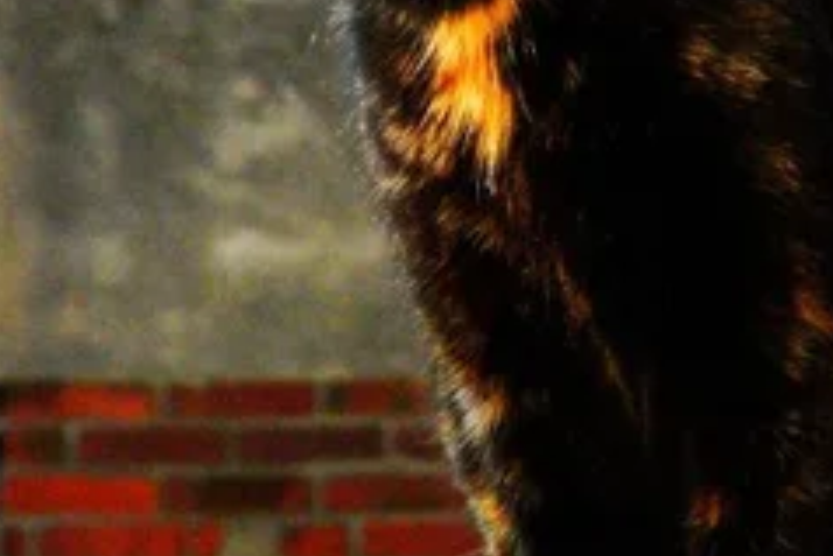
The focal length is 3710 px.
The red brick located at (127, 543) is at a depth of 436 centimeters.
